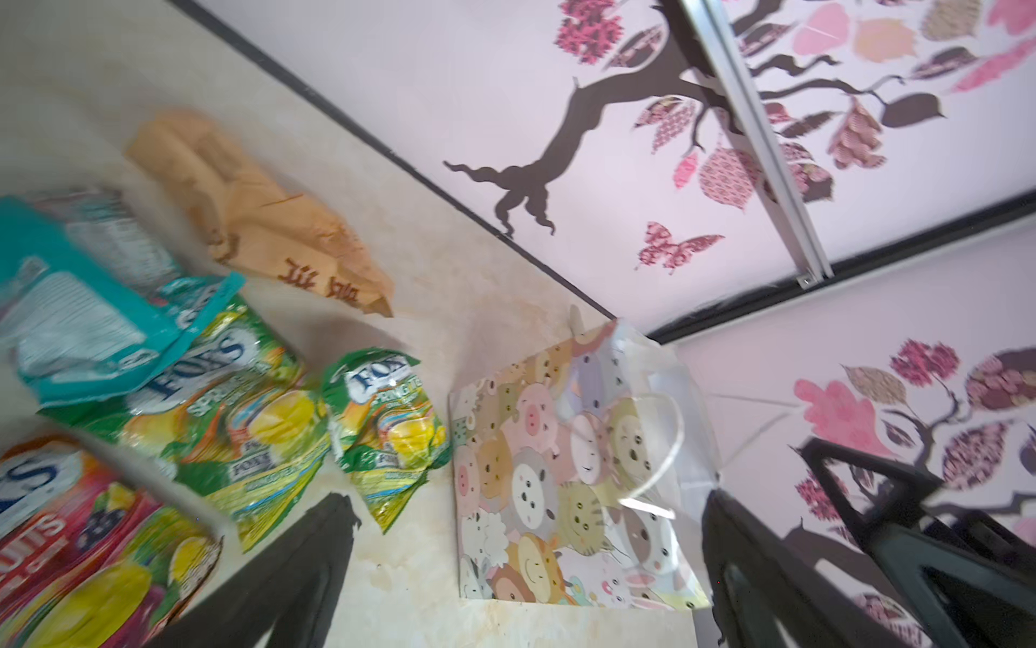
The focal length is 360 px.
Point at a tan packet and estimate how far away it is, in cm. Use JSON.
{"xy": [275, 235], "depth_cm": 30.9}
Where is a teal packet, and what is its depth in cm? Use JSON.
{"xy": [99, 349], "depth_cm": 23.6}
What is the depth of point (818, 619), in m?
0.06
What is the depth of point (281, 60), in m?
0.47
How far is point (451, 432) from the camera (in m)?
0.44
